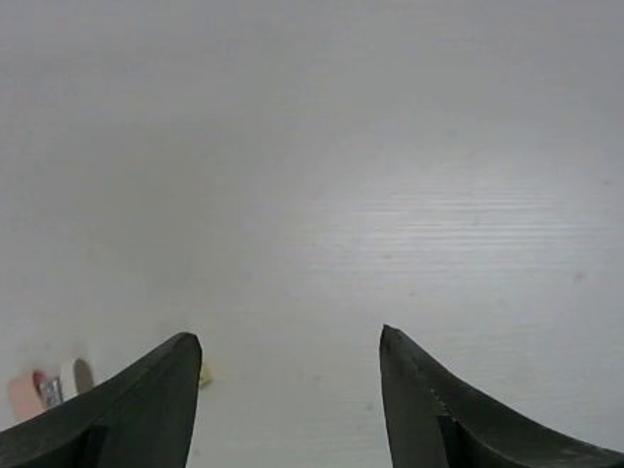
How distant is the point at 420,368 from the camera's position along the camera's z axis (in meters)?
0.110

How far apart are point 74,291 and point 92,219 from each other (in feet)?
0.154

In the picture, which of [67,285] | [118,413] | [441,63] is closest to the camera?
[118,413]

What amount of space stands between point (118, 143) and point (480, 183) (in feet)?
0.764

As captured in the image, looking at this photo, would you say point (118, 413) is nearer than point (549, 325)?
Yes

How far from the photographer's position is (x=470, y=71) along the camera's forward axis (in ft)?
1.225

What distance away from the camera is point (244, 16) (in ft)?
1.267

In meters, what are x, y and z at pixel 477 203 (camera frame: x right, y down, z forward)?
(0.103, -0.019, 0.353)

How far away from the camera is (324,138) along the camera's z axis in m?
0.364

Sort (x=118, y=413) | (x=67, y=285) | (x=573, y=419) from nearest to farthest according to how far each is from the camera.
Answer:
(x=118, y=413)
(x=573, y=419)
(x=67, y=285)

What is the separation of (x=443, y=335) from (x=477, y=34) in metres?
0.200

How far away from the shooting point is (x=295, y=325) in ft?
1.105

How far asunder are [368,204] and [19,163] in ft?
0.746

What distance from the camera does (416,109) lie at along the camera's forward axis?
36.8 centimetres

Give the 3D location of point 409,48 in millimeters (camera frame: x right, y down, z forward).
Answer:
(64, -122, 378)

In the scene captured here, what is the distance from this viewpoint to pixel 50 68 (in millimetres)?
380

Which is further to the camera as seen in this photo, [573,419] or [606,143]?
[606,143]

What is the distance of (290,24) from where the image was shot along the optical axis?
0.384 m

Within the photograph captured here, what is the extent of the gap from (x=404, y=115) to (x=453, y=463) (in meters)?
0.315

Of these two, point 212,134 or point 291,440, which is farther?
point 212,134

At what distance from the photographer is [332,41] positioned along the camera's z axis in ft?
1.247

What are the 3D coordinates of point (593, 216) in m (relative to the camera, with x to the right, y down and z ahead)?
(0.175, -0.011, 0.349)

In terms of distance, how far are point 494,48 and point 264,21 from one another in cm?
15.4
